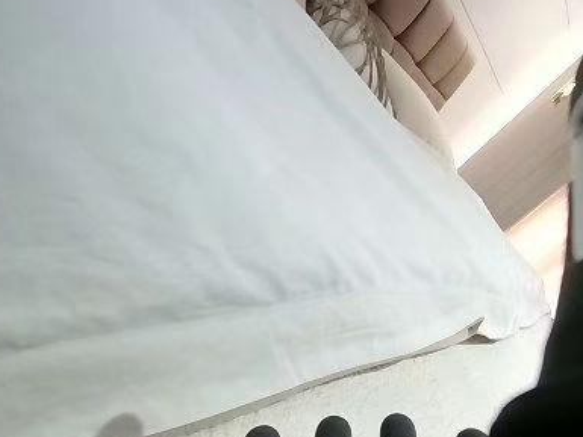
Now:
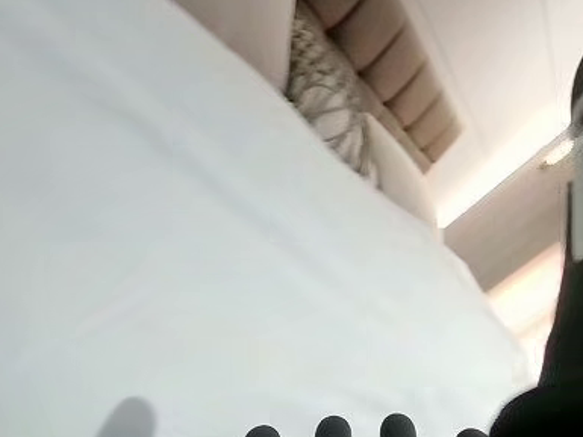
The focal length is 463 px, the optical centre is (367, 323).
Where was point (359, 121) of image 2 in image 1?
[374, 55]
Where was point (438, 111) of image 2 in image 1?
[450, 43]
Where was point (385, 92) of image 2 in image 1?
[396, 26]
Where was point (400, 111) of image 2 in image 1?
[412, 45]
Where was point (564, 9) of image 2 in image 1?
out of view
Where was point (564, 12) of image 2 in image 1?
out of view
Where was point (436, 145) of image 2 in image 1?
[449, 80]
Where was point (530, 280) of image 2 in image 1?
[547, 217]
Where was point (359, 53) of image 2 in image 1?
out of view
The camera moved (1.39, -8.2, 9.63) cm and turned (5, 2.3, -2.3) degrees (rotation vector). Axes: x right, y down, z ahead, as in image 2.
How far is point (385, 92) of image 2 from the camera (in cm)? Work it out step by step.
Match in image 1: (396, 26)
Lens distortion: small
With the camera's turn undone = (396, 26) rotated by (-5, -2.3, 2.3) degrees = (387, 82)
Shift in y = 82 - 92 = -10 px
Pixels from centre = 82 - 323 = -241 px
Depth = (focal length * move down - pixels from centre * move ahead) / shift = (463 * (-8.2) - (-241) * 9.63) / (-10) = (-3796.6 - (-2320.83)) / (-10) = -1475.77 / (-10) = 147.6 cm
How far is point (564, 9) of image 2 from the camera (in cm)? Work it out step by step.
Match in image 1: out of view, so can't triangulate
Estimated depth ~ 161.7 cm
